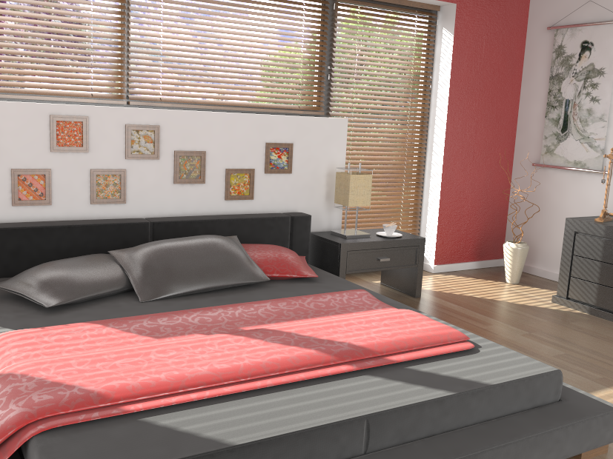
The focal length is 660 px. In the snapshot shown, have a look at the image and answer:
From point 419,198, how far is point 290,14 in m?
1.82

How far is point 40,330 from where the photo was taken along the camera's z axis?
8.30ft

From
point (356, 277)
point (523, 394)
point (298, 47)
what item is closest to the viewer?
point (523, 394)

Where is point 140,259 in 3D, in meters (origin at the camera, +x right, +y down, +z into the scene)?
(-0.81, 0.15, 3.23)

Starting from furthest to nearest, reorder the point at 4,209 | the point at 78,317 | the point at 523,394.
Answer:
the point at 4,209, the point at 78,317, the point at 523,394

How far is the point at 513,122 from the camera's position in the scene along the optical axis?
552 centimetres

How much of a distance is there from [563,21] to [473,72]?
789 mm

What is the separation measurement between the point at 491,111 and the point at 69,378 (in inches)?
167

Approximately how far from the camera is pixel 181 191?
4003 mm

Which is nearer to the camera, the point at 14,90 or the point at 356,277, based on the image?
the point at 14,90

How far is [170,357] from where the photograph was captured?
2.28m

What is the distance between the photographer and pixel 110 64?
399 cm

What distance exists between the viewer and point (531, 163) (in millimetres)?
5438

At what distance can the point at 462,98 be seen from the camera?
5.18m

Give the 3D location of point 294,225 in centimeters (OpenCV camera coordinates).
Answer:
(-8, -3, 425)

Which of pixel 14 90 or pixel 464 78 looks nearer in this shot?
pixel 14 90

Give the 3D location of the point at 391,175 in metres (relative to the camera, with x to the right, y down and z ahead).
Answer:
(0.67, -0.43, 5.18)

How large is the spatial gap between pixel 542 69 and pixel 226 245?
129 inches

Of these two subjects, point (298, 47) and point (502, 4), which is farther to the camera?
point (502, 4)

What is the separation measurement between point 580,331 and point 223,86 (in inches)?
107

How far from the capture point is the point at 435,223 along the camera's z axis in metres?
5.29

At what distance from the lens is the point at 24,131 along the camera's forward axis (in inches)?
138

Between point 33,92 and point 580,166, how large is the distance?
153 inches
